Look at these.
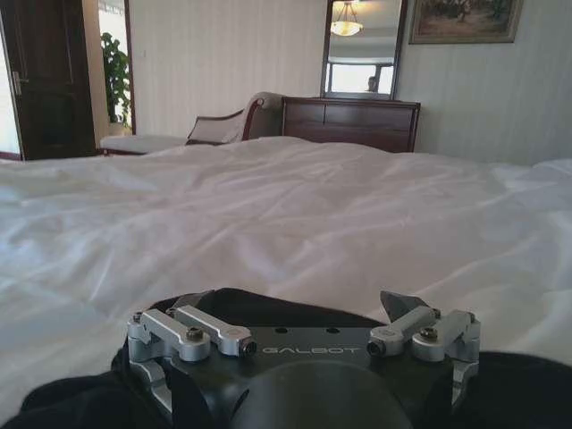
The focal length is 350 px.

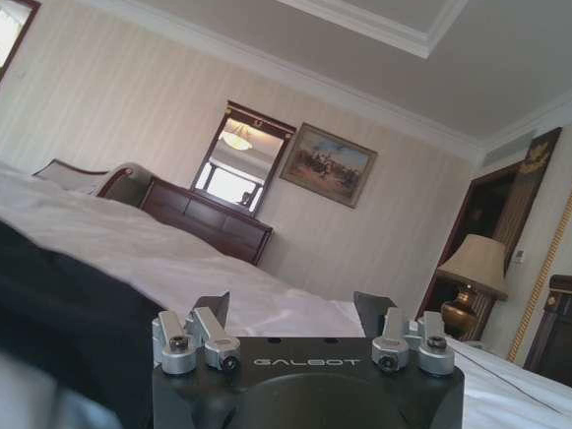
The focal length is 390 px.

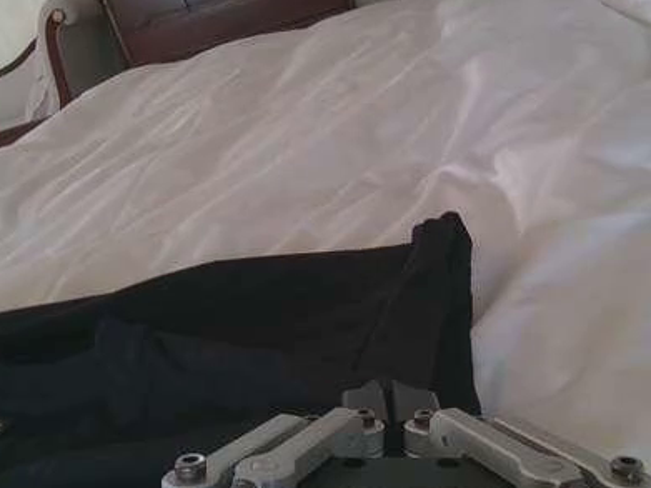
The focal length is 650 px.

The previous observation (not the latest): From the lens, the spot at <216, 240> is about 3.3 meters away.
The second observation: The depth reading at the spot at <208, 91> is 3.9 meters.
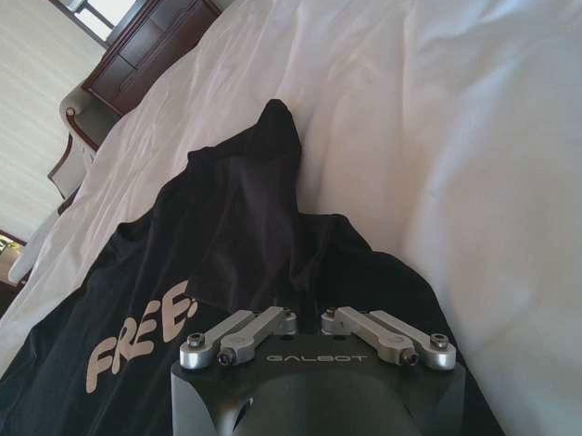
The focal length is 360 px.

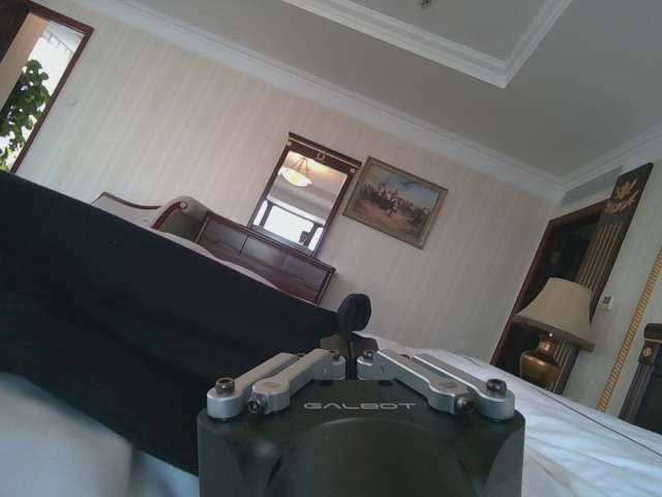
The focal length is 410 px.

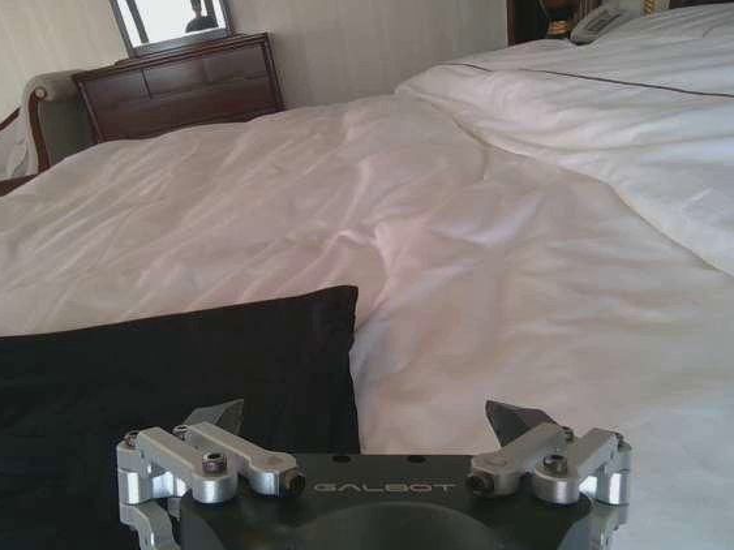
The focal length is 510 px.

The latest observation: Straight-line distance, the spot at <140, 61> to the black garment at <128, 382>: 3.0 meters.
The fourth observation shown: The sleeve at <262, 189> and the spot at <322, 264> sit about 0.1 meters from each other.
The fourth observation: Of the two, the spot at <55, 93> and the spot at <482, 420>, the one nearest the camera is the spot at <482, 420>.
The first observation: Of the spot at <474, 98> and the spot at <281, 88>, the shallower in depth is the spot at <474, 98>.
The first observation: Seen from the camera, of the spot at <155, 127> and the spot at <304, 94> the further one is the spot at <155, 127>.
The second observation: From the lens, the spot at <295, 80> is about 4.0 meters away.
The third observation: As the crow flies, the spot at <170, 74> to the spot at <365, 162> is 1.0 meters.
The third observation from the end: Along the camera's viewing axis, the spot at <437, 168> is 0.2 meters out.
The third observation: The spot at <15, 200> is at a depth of 0.9 meters.
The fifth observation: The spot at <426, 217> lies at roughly 3.8 meters from the camera.
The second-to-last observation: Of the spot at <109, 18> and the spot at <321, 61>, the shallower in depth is the spot at <321, 61>.
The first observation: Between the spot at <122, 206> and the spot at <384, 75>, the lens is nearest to the spot at <122, 206>.
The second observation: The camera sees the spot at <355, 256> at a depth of 3.8 meters.
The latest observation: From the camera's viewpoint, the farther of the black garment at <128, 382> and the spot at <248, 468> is the black garment at <128, 382>.
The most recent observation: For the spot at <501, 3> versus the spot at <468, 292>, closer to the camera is the spot at <468, 292>.
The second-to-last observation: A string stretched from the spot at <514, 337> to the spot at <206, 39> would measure 4.1 meters.
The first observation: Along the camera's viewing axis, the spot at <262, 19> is 3.5 meters out.
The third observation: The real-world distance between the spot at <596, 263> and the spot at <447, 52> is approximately 0.6 meters.
